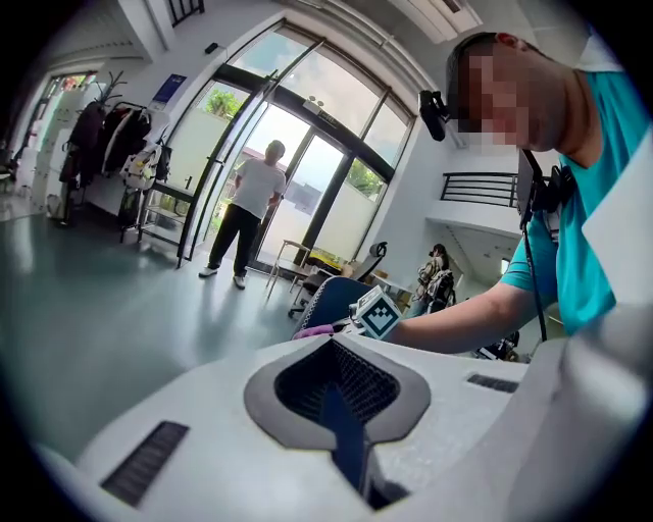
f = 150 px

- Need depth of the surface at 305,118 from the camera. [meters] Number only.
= 1.86
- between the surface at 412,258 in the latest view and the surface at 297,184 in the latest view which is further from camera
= surface at 412,258 in the latest view
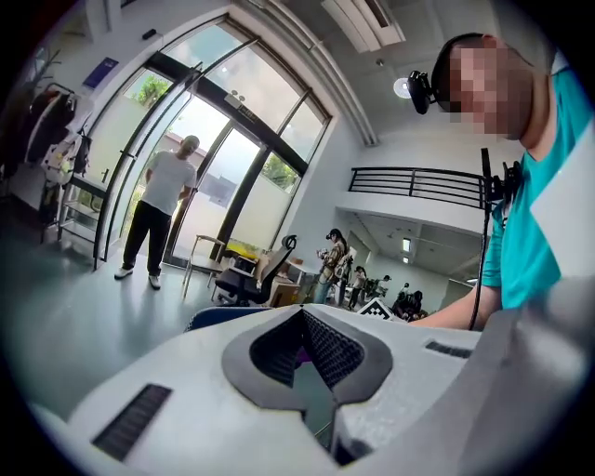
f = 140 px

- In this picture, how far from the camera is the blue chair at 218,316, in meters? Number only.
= 0.31
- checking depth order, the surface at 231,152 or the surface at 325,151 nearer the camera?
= surface at 231,152
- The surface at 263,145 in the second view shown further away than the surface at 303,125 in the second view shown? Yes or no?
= no
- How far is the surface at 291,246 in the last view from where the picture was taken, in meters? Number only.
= 1.60
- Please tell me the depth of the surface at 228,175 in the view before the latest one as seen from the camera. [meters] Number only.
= 1.78
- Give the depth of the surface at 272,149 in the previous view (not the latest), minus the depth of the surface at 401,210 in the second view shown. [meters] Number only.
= -1.07
